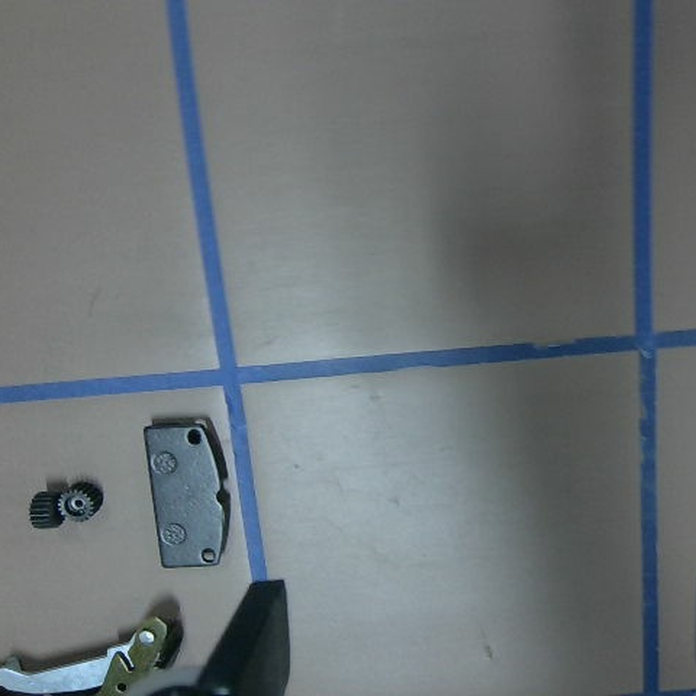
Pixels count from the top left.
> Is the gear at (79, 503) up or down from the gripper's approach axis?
down
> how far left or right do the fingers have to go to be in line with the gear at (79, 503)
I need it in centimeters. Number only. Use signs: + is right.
-22.7
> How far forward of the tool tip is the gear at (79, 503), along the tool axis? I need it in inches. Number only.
9.2
